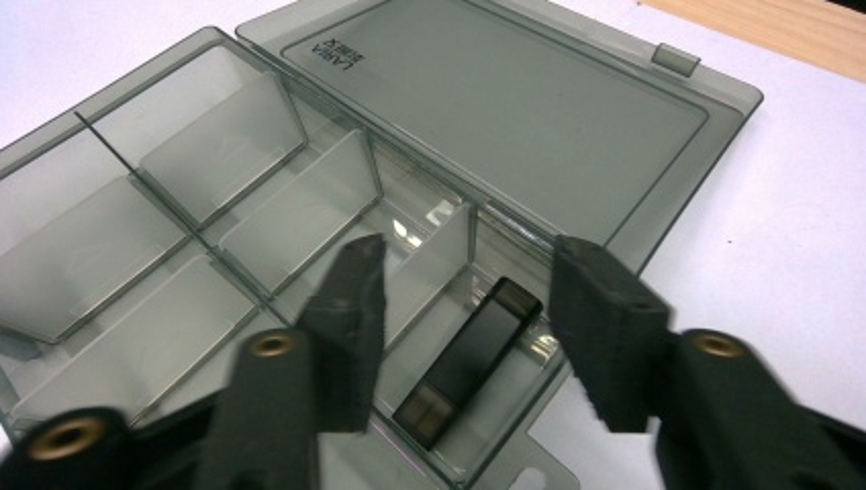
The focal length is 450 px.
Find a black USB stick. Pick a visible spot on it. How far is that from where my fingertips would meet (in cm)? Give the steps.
Where the fingertips would meet: pixel (467, 270), depth ≈ 11.2 cm
Black USB stick: pixel (507, 311), depth ≈ 15.1 cm
Ahead = object depth - fingertip depth = 15.1 - 11.2 = 3.9 cm
Right of the fingertips ≈ 1.7 cm
Down from the fingertips ≈ 1.6 cm
Straight-line distance = √(ahead² + right² + down²) = √(3.9² + 1.7² + 1.6²) = 4.5 cm
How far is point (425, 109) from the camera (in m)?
0.207
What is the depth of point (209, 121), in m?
0.161
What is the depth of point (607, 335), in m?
0.073
